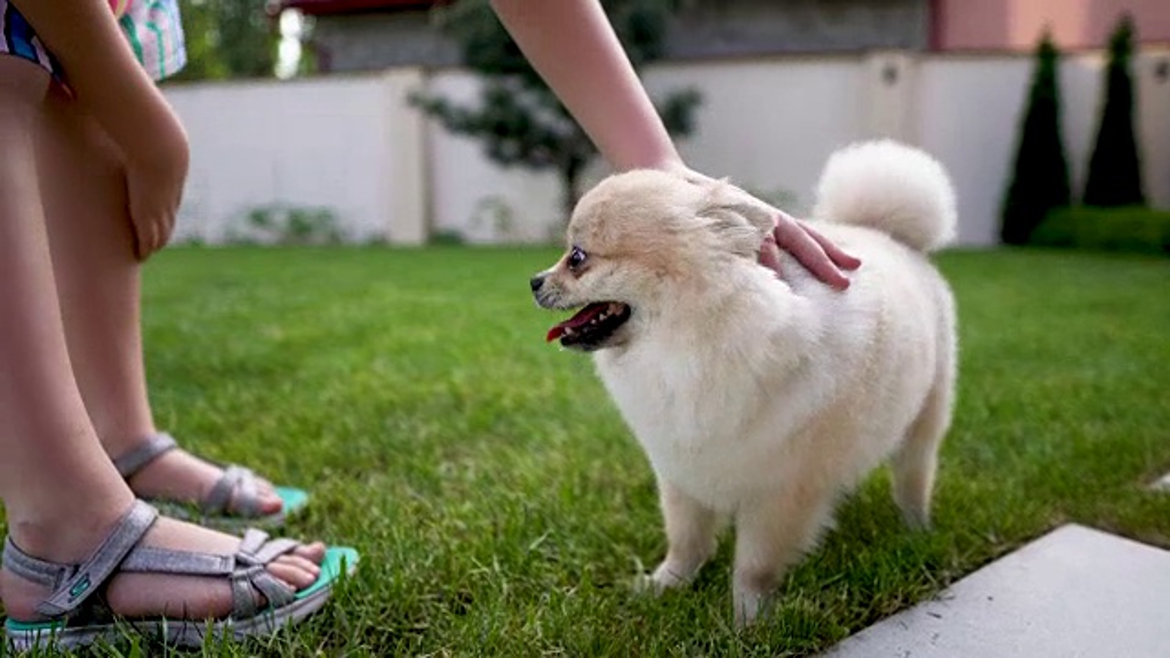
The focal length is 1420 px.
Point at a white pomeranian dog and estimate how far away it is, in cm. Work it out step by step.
Pixel: (765, 350)
Endpoints: (750, 196), (765, 605)
Span in the image = √((765 - 750)² + (605 - 196)²) = 409 px
True span ≈ 34.9 cm
Distance from the camera = focal length · true span / span in the image = 1420 · 34.9 / 409 = 121.2 cm
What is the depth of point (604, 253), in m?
1.202
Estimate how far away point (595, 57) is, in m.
1.262
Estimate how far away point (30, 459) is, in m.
1.114
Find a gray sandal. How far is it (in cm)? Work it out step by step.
Pixel: (218, 496)
Endpoints: (114, 459), (286, 516)
Span in the image = √((286 - 114)² + (516 - 459)²) = 181 px
True span ≈ 17.4 cm
Distance from the camera = focal length · true span / span in the image = 1420 · 17.4 / 181 = 136.5 cm
